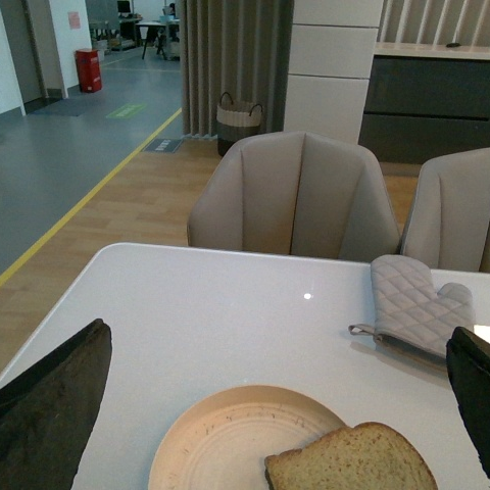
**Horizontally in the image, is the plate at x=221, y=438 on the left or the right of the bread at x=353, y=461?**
left

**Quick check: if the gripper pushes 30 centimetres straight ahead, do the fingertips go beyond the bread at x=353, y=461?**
yes

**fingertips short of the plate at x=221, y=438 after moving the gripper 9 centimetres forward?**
yes

